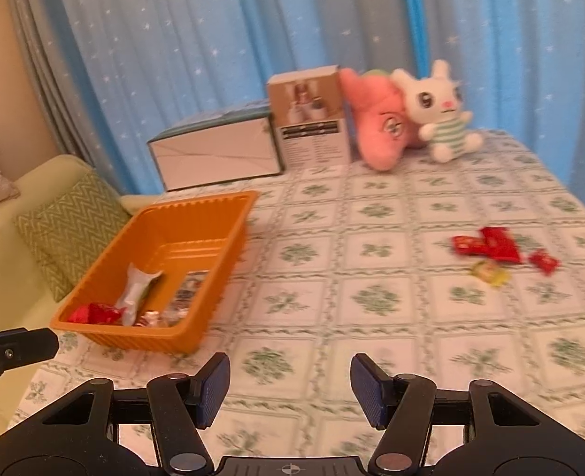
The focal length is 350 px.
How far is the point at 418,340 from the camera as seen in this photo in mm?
310

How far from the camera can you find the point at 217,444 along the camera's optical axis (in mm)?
260

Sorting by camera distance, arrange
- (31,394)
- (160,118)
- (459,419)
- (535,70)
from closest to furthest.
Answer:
(459,419) → (31,394) → (535,70) → (160,118)

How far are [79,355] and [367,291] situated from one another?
37.4 centimetres

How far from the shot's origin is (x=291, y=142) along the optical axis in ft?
2.200

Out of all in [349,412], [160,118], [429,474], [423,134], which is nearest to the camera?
[429,474]

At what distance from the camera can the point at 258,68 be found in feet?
3.118

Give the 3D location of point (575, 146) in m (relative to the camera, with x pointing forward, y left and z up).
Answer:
(0.676, -0.733, 0.265)

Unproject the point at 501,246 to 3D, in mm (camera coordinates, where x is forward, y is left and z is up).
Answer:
(363, -246, -5)

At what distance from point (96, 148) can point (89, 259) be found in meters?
0.528

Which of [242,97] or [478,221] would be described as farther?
[242,97]

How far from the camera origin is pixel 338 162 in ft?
2.215

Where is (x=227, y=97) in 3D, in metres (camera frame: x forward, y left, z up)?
(1.006, 0.195, 0.431)

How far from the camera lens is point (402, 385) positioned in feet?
0.288

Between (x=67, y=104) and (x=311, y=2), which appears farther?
(x=67, y=104)

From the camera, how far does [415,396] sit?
78 mm

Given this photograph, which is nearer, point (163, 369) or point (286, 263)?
point (163, 369)

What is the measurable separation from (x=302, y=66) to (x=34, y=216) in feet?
3.508

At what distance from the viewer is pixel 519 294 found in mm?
320

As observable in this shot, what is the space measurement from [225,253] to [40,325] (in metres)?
1.068

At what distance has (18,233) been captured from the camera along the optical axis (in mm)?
1038

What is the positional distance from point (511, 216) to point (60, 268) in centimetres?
136.2

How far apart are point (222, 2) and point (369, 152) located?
652mm
